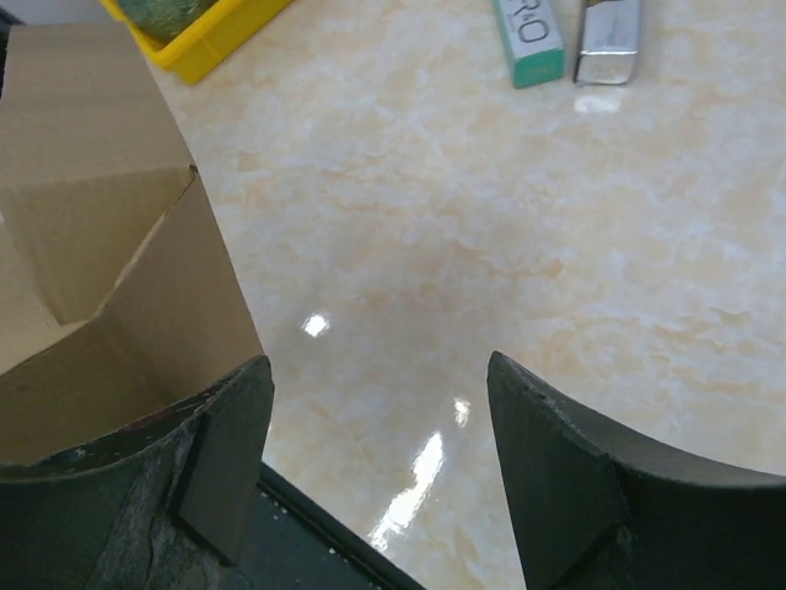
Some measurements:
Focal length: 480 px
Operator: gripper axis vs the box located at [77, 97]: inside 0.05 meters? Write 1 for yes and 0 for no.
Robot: 0
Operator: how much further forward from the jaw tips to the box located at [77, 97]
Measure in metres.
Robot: 0.077 meters
